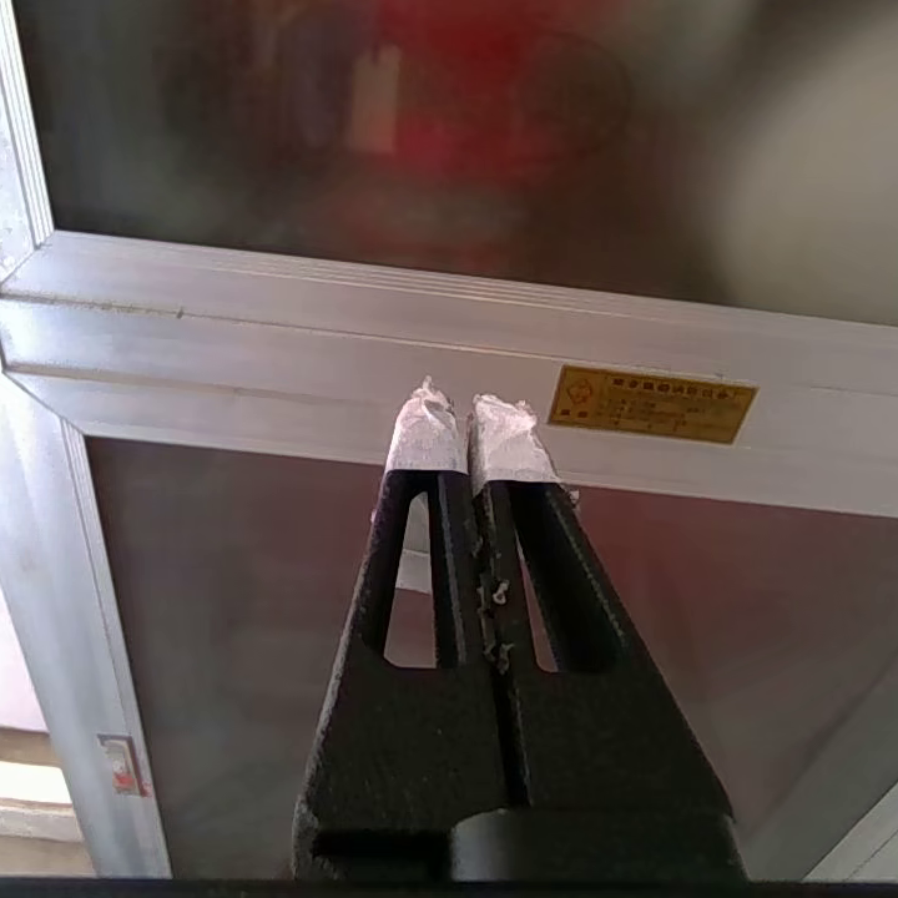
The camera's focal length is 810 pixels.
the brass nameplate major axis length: 9.0 cm
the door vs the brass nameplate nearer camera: the door
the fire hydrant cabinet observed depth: 45.0 cm
